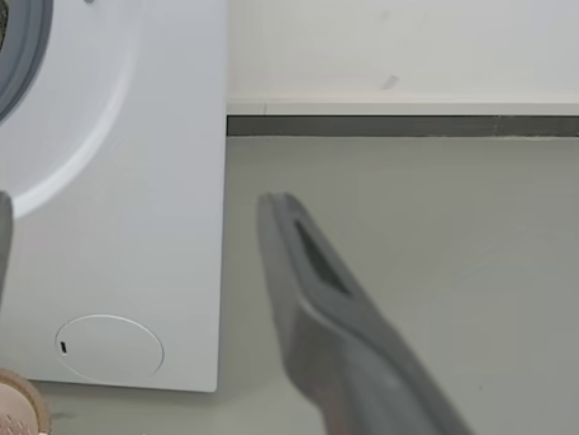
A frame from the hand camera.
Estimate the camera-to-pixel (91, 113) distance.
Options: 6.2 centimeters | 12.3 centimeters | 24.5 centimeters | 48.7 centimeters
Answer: 48.7 centimeters
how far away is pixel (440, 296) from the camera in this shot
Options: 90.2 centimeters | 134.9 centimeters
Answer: 90.2 centimeters
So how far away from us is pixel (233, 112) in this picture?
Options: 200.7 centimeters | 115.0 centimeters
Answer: 115.0 centimeters
